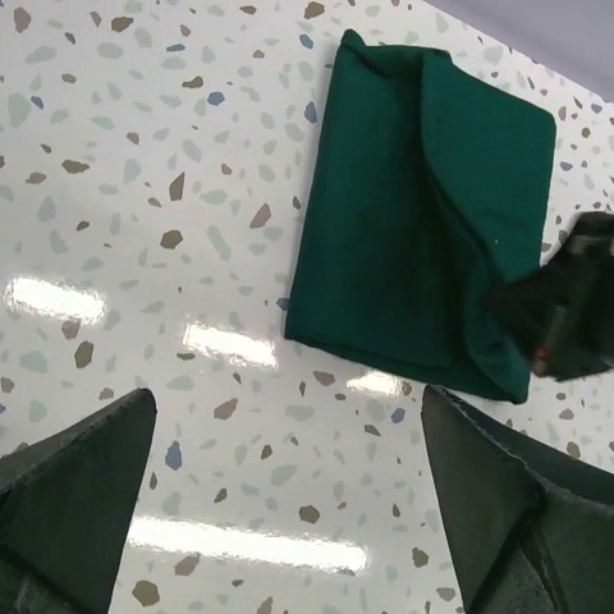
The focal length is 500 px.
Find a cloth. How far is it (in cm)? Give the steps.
Position in the image: (426, 214)
Edge pixels: (402, 375), (460, 70)
Apparent size = √((460 - 402)² + (375 - 70)²) = 310 px
Physical size ≈ 30.3 cm
Depth = focal length · physical size / apparent size = 500 · 30.3 / 310 = 48.9 cm
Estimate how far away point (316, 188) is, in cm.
43.7
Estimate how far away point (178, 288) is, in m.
0.40
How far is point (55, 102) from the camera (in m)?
0.39
